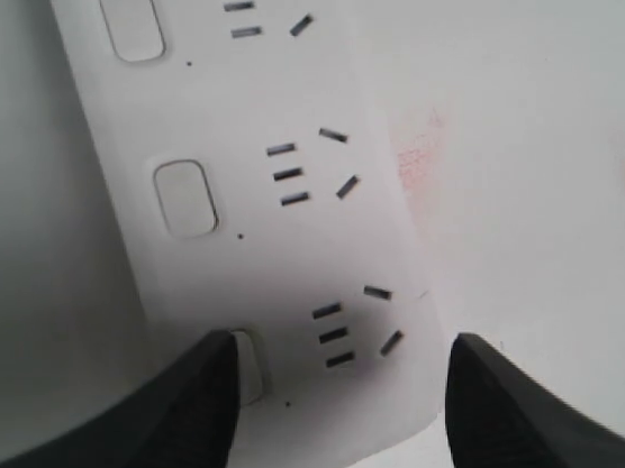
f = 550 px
The depth at the power strip at (242, 140) is 5 inches.
The side-to-side move that centers the gripper on the switch at (132, 21) is 2 inches left.
From the wrist cam's viewpoint, getting the tool on the power strip at (242, 140) means going up.
For the fingers to point right at the switch at (132, 21), the wrist-cam view says move up.
